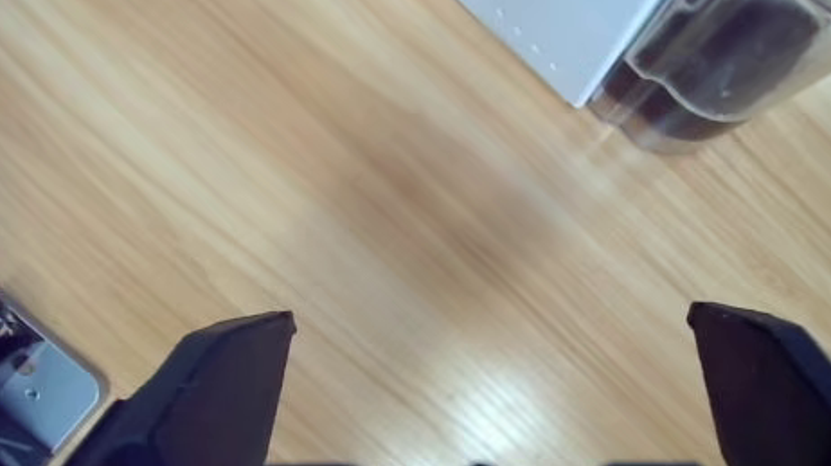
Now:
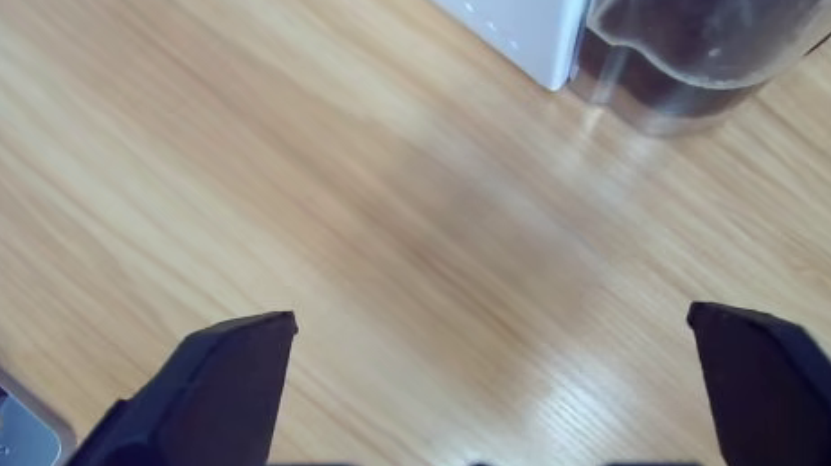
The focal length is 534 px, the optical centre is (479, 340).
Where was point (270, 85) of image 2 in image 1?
[328, 73]
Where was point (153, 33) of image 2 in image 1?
[218, 12]
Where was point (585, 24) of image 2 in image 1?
[623, 59]
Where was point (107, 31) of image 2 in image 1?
[171, 4]
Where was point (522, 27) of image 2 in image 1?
[565, 53]
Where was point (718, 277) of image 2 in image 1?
[695, 270]
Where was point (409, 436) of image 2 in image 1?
[433, 393]
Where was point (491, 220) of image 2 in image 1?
[516, 210]
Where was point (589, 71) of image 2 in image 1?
[612, 95]
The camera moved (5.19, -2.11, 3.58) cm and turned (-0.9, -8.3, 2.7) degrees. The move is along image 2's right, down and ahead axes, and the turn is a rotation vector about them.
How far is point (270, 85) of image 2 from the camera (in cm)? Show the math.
Match in image 1: (328, 73)
Lens distortion: small
Corrected for the turn = (328, 73) rotated by (0.9, 8.3, -2.7) degrees = (396, 76)
Shift in x = 396 - 270 = 126 px
Pixels from centre = 396 - 479 = -83 px
Depth = (focal length * move right - pixels from centre * move ahead) / shift = (534 * 5.19 - (-83) * 3.58) / 126 = (2771.46 - (-297.14)) / 126 = 3068.6 / 126 = 24.4 cm
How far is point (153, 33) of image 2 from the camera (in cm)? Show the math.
Match in image 1: (218, 12)
Lens distortion: small
Corrected for the turn = (218, 12) rotated by (0.9, 8.3, -2.7) degrees = (292, 30)
Shift in x = 292 - 153 = 139 px
Pixels from centre = 292 - 479 = -187 px
Depth = (focal length * move right - pixels from centre * move ahead) / shift = (534 * 5.19 - (-187) * 3.58) / 139 = (2771.46 - (-669.46)) / 139 = 3440.92 / 139 = 24.8 cm
